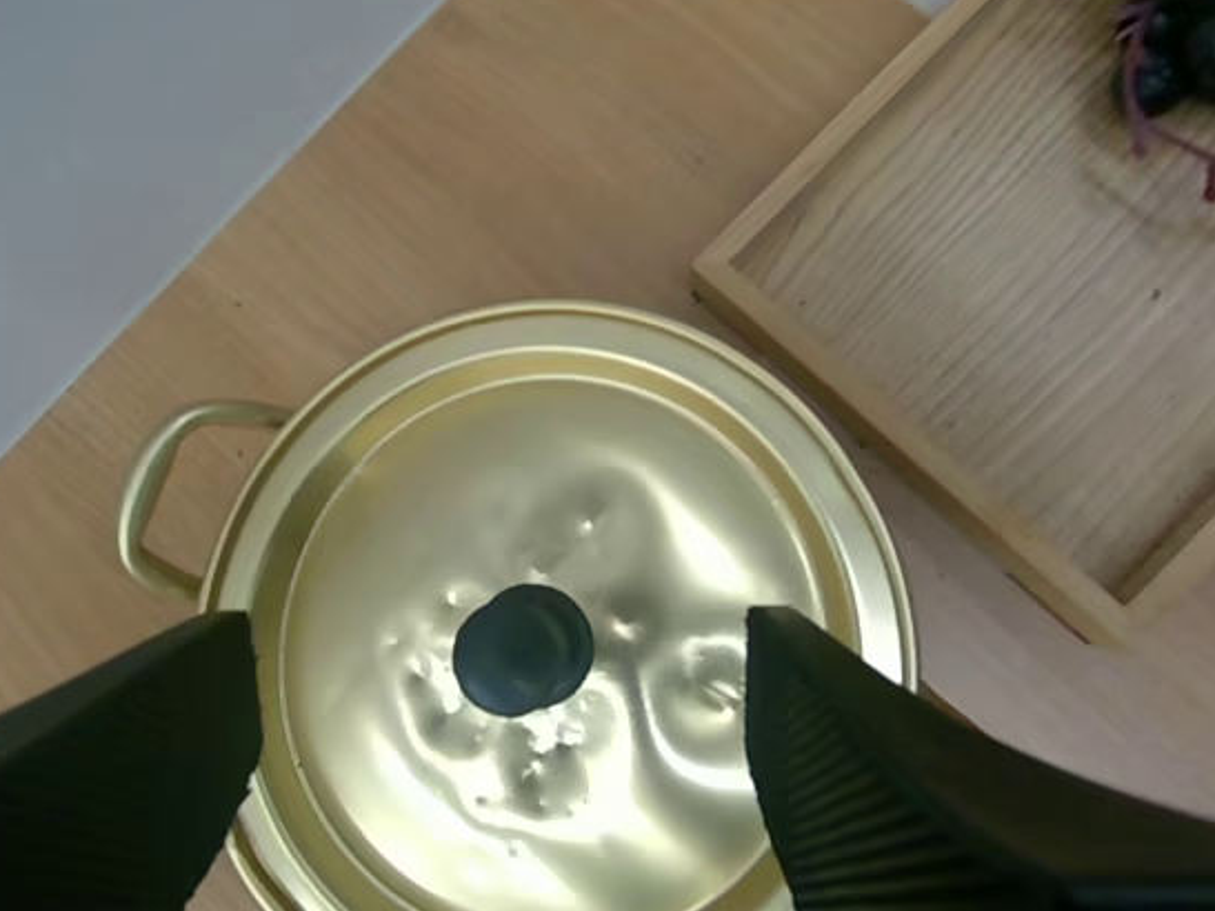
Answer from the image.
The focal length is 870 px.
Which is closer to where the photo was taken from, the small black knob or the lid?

the small black knob

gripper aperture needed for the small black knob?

3.1 centimeters

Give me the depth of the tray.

26.0 centimeters

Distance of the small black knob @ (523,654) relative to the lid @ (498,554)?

3.5 centimeters

